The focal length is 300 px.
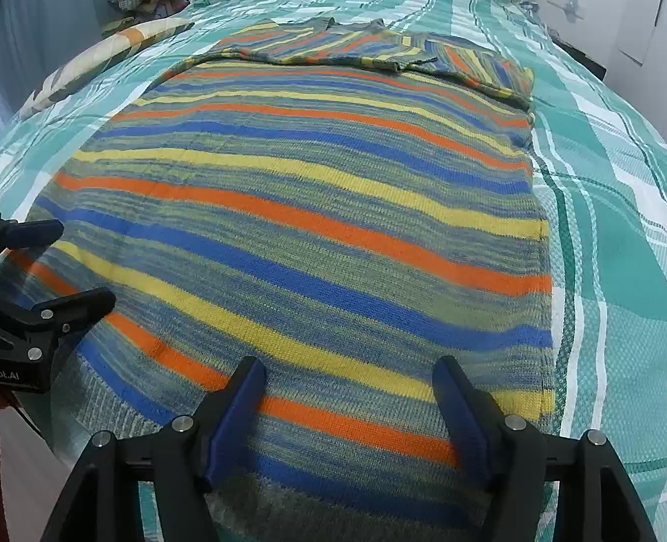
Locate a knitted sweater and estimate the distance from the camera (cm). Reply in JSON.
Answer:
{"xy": [318, 220], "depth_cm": 12.3}

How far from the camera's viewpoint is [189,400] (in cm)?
8.9

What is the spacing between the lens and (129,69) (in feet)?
1.072

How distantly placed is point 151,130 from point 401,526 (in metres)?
0.271

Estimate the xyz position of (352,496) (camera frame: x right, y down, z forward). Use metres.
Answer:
(0.005, 0.070, 0.075)

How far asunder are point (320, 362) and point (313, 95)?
0.180m

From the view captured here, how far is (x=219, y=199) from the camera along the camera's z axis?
0.432 ft

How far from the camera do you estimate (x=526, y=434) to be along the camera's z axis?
0.191ft

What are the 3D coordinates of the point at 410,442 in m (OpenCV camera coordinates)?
(0.024, 0.055, 0.084)

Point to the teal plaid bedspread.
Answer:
(638,240)

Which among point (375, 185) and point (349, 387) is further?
point (375, 185)

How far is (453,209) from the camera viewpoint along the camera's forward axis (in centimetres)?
12.6

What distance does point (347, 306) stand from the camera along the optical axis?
0.106 m

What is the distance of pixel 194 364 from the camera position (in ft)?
0.314

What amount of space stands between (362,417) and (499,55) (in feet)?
1.448

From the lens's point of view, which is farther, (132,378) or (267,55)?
(267,55)

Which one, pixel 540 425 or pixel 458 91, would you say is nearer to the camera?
pixel 540 425

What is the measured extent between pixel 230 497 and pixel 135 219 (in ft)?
0.438

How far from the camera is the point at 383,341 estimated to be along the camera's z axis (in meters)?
0.101
